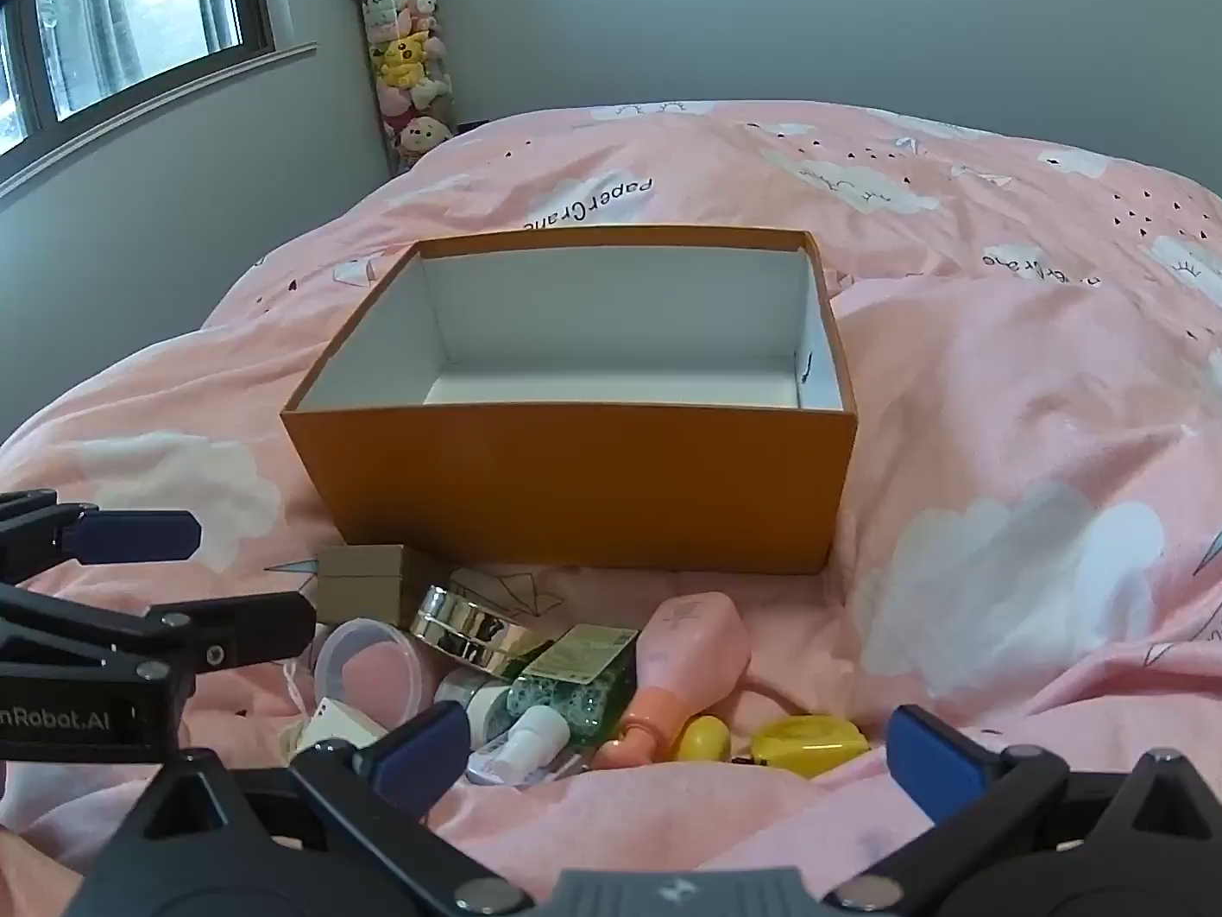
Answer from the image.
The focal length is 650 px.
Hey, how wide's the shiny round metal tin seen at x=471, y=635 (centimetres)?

~3.0 cm

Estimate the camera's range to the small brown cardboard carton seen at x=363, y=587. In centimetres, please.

~31.1 cm

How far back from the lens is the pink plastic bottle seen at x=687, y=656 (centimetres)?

~29.1 cm

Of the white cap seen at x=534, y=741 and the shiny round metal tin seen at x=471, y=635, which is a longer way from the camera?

the shiny round metal tin

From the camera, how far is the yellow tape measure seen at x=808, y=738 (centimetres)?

~28.1 cm

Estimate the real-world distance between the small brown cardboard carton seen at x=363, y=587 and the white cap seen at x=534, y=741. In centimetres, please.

~13.5 cm

